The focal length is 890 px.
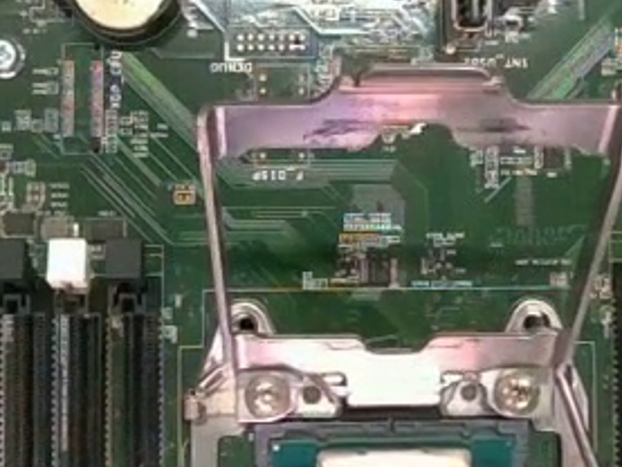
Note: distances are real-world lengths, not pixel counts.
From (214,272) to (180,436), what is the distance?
0.106 ft

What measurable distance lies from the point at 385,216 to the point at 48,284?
64mm

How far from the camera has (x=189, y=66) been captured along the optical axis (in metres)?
0.175

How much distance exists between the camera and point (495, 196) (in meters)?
0.173

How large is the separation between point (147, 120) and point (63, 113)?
0.016 m

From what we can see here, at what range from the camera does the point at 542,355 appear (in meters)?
0.169

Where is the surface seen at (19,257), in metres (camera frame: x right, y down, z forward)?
(-0.051, 0.004, 0.156)

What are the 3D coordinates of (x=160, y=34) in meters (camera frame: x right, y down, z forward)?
(-0.029, -0.039, 0.174)

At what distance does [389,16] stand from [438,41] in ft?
0.036

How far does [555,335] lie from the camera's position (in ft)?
0.556

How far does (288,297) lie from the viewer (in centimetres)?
17.3

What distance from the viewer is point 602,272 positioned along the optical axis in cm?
17.2

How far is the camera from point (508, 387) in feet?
0.546

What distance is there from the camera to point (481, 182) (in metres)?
0.173

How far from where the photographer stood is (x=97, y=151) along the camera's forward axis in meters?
0.174

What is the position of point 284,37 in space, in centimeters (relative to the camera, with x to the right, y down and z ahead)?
(-0.5, -3.9, 17.5)

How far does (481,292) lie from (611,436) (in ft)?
0.122

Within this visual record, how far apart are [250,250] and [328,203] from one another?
0.058 ft
